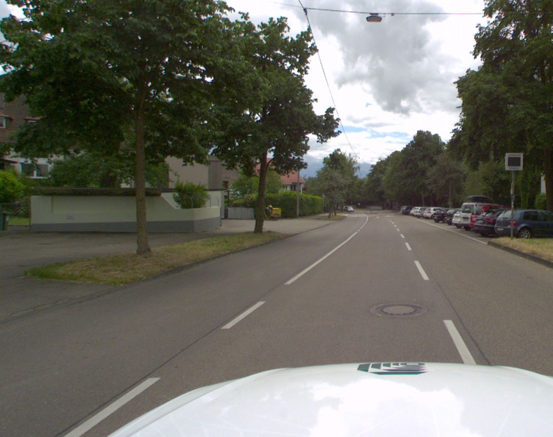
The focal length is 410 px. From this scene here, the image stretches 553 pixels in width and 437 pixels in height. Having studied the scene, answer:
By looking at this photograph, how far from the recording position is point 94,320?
267 inches

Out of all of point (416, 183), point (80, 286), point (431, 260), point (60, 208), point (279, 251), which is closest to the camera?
point (80, 286)

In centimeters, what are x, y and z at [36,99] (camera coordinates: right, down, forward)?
(-459, -239, 980)

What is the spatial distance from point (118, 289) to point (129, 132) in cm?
651

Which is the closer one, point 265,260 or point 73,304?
point 73,304

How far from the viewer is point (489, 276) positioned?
7902 mm

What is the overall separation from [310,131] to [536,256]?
1335cm

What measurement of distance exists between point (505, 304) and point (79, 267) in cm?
897

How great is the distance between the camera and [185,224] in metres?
23.3

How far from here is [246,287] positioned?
8441 mm

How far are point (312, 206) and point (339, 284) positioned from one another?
54340 mm

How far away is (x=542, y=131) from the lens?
17.4 m

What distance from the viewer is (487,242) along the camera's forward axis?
15.0 m

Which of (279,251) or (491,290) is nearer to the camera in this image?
(491,290)

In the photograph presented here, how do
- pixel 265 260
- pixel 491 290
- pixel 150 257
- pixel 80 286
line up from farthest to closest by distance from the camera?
pixel 265 260
pixel 150 257
pixel 80 286
pixel 491 290

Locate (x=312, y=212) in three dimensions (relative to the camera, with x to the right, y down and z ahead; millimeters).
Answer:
(5787, -932, 63012)

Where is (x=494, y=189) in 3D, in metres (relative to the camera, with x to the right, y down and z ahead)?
(31.08, -4.05, 53.73)

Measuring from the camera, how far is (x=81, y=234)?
67.3 feet

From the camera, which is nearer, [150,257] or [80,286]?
[80,286]

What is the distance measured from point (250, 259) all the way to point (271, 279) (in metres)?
3.85

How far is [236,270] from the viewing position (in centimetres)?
1074

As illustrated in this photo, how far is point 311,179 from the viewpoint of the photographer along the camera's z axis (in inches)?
1965

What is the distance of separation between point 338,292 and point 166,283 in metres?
3.93
